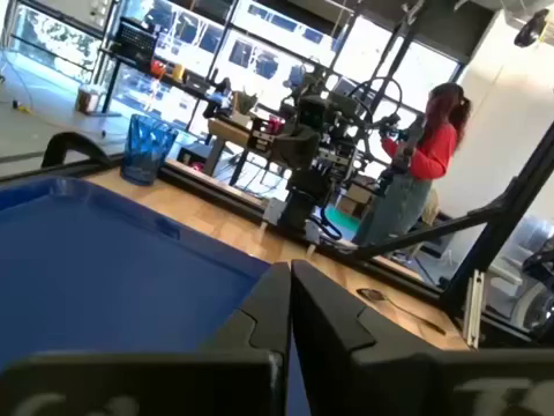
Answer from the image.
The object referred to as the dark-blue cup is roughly 124 mm long.
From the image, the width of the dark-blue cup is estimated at 74 mm.
